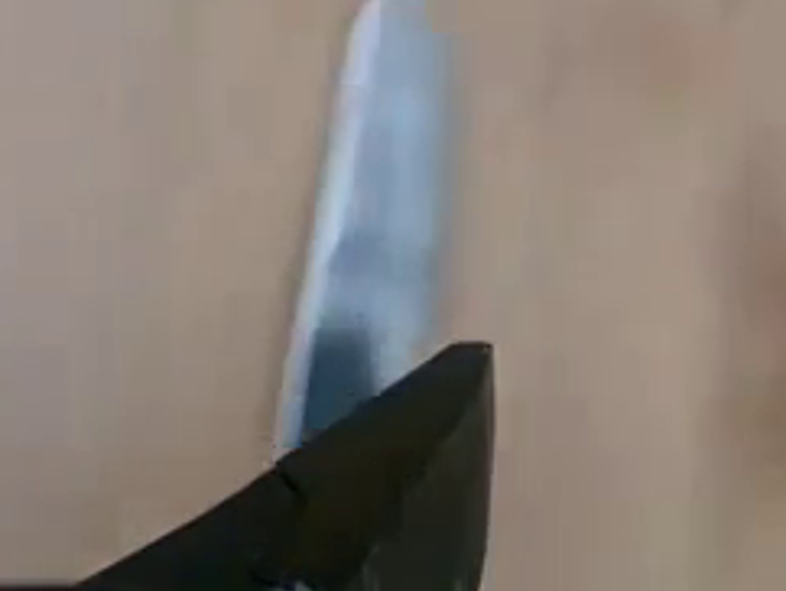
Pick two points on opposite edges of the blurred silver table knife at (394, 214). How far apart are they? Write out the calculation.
True size ≈ 2.2 cm
Opposite edges: (315, 201), (449, 224)
Size in the image = √((449 - 315)² + (224 - 201)²) = 136 px
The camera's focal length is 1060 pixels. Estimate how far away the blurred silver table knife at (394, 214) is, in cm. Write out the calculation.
Distance = focal length × true size / size in the image = 1060 × 2.2 / 136 = 17.1 cm
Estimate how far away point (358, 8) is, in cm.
17.5
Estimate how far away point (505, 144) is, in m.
0.18
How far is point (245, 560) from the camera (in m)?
0.06
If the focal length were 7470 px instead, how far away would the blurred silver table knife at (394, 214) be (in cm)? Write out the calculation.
Distance = focal length × true size / size in the image = 7470 × 2.2 / 136 = 120.8 cm
